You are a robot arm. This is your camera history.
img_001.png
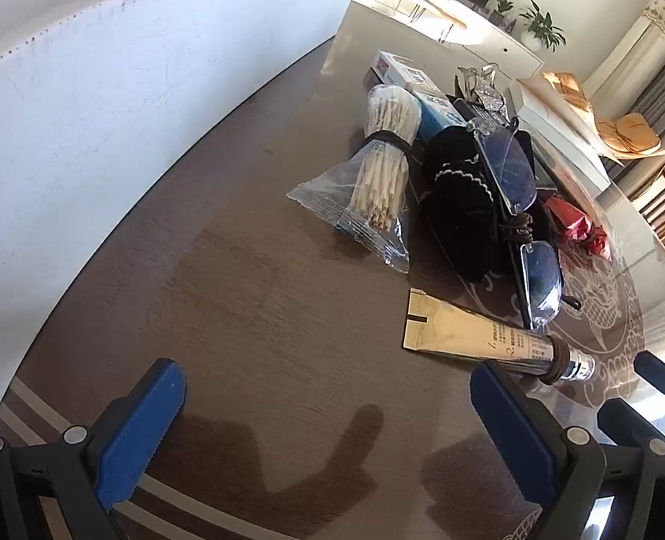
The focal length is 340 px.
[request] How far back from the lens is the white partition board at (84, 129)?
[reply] Roughly 8.3 cm from the viewpoint.
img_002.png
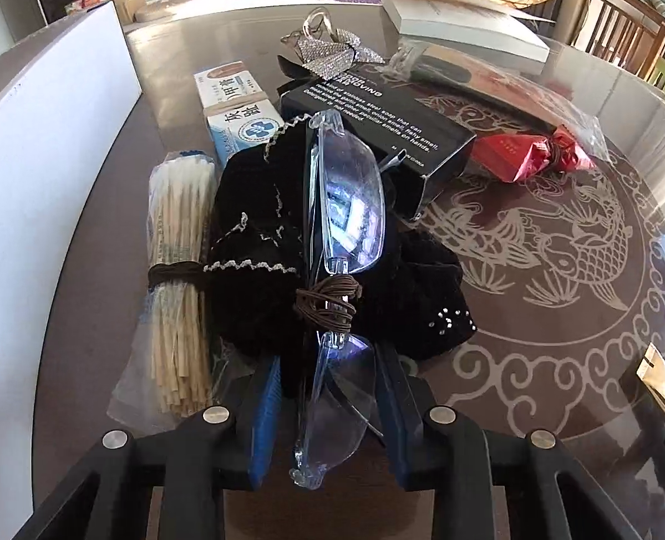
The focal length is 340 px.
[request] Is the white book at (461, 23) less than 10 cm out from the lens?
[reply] no
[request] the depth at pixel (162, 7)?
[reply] It's 166.6 cm away.
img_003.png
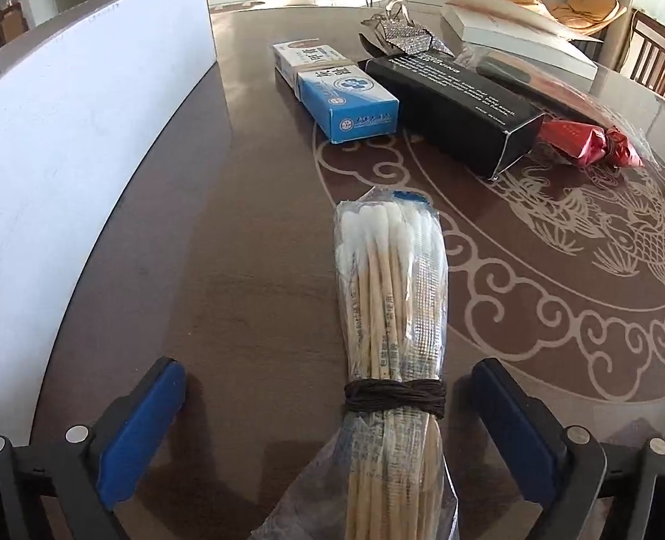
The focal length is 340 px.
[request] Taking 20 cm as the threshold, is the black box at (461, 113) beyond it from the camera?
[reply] no
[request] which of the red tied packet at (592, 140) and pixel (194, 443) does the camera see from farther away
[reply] The red tied packet at (592, 140) is the farther one.
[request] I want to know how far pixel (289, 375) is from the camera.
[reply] 11.6 cm.
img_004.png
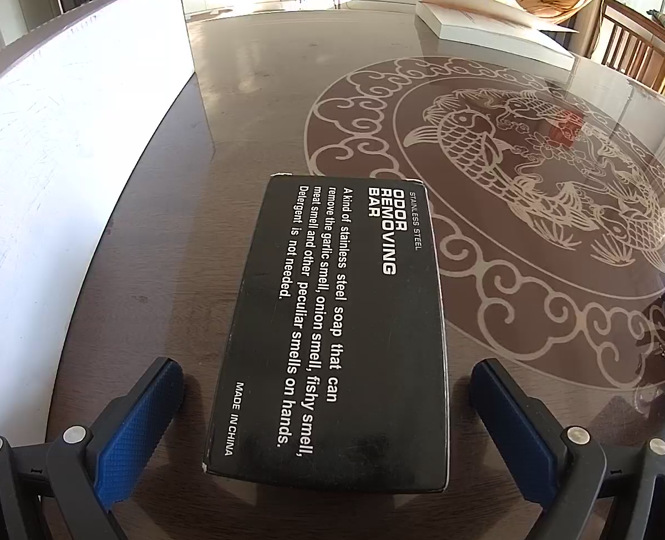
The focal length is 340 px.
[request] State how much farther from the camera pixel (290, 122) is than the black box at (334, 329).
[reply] Around 11.5 cm, I think.
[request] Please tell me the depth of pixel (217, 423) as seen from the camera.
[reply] Somewhere near 7.2 cm.
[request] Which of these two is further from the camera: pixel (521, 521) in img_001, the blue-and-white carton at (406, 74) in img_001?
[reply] The blue-and-white carton at (406, 74) in img_001 lies farther out.
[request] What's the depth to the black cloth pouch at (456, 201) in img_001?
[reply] Estimated at 17.2 cm.
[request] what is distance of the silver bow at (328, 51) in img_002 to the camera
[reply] Around 19.6 cm.
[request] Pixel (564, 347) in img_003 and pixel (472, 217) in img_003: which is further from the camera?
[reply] pixel (472, 217) in img_003
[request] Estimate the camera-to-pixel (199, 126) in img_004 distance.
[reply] 20.3 cm.
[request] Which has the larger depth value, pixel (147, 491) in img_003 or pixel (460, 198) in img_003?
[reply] Farther: pixel (460, 198) in img_003
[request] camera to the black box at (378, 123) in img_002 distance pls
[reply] Its depth is about 16.9 cm.
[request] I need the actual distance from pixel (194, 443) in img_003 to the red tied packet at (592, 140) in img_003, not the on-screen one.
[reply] The distance is about 27.8 cm.
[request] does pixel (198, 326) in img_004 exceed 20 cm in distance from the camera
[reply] no
